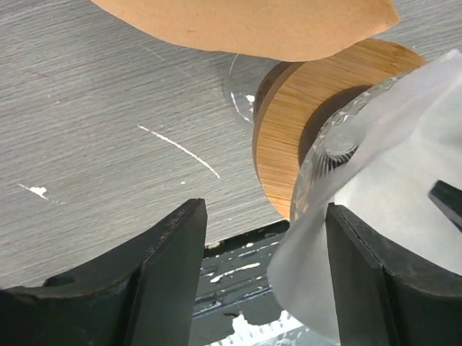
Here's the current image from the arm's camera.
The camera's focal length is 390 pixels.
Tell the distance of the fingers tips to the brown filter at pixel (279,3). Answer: about 78 mm
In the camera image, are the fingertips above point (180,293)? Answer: yes
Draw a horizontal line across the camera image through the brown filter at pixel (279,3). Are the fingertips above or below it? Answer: below
